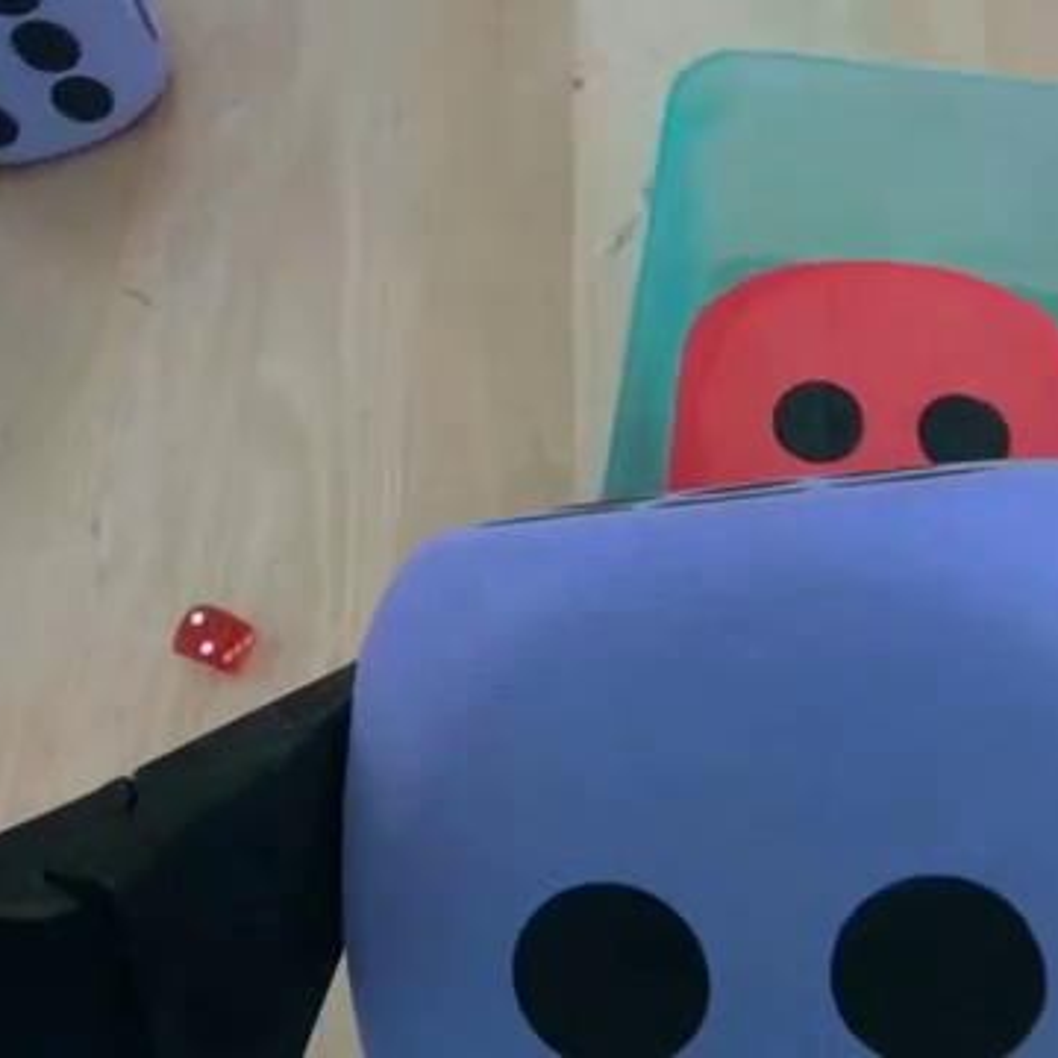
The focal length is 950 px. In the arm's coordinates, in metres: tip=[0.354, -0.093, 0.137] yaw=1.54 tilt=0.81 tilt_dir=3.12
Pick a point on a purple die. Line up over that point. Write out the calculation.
Purple die: pixel (789, 747)
Spot straight below the gripper: (749, 697)
Error right in the picture ≈ -0.001 m
Error up in the picture ≈ -0.013 m
Picture right, in the arm's axes = (cos(yaw), sin(yaw)) = (cos(1.54), sin(1.54)) = (0.031, 1.000)
Picture up, in the arm's axes = (-sin(yaw), cos(yaw)) = (-1.000, 0.031)
Move = error right × picture right + error up × picture up = -0.001 × (0.031, 1.000) + (-0.013) × (-1.000, 0.031) = (0.013, -0.001) m
Goal = tip + move = (0.354, -0.093) + (0.013, -0.001) = (0.367, -0.094) m
Length of the move = √(0.013² + (-0.001)²) = 0.013 m
Lined up to begin with (within 0.02 m)? 0.013 < 0.02, so yes
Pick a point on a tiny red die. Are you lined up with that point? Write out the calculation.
Tiny red die: pixel (213, 636)
Spot straight below the gripper: (749, 697)
Error right in the picture ≈ -0.125 m
Error up in the picture ≈ 0.050 m
Picture right, in the arm's axes = (cos(yaw), sin(yaw)) = (cos(1.54), sin(1.54)) = (0.031, 1.000)
Picture up, in the arm's axes = (-sin(yaw), cos(yaw)) = (-1.000, 0.031)
Move = error right × picture right + error up × picture up = -0.125 × (0.031, 1.000) + 0.050 × (-1.000, 0.031) = (-0.054, -0.123) m
Goal = tip + move = (0.354, -0.093) + (-0.054, -0.123) = (0.300, -0.216) m
Length of the move = √((-0.054)² + (-0.123)²) = 0.134 m
Lined up (within 0.02 m)? 0.134 ≥ 0.02, so no
